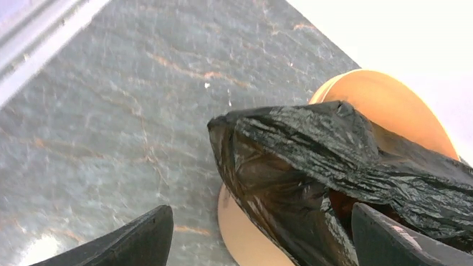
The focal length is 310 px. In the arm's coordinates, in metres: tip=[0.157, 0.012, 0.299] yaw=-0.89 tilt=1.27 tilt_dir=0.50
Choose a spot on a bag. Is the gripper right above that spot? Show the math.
Bag: pixel (309, 160)
Spot straight below the gripper: (147, 256)
Offset right in the picture ≈ 0.056 m
Offset up in the picture ≈ 0.047 m
Picture right, in the arm's axes = (cos(yaw), sin(yaw)) = (cos(-0.89), sin(-0.89)) = (0.629, -0.777)
Picture up, in the arm's axes = (-sin(yaw), cos(yaw)) = (0.777, 0.629)
Move = offset right × picture right + offset up × picture up = 0.056 × (0.629, -0.777) + 0.047 × (0.777, 0.629) = (0.072, -0.014) m
New position = tip + move = (0.157, 0.012) + (0.072, -0.014) = (0.229, -0.002) m
Length of the move = √(0.072² + (-0.014)²) = 0.073 m
Lined up (within 0.02 m)? 0.073 ≥ 0.02, so no
